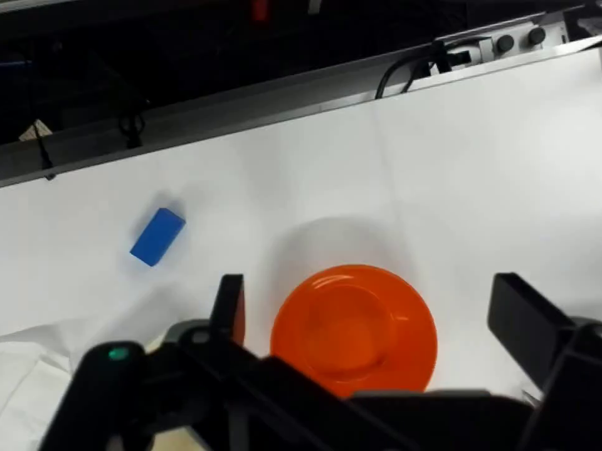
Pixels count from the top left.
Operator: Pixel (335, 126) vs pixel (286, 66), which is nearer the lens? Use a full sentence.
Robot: Comparing pixel (335, 126) and pixel (286, 66), the smaller distance from the camera belongs to pixel (335, 126).
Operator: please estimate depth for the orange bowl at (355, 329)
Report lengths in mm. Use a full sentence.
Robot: The orange bowl at (355, 329) appears at a camera distance of 538 mm.
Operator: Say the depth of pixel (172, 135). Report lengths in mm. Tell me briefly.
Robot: Judging by eye, pixel (172, 135) is 813 mm from the camera.
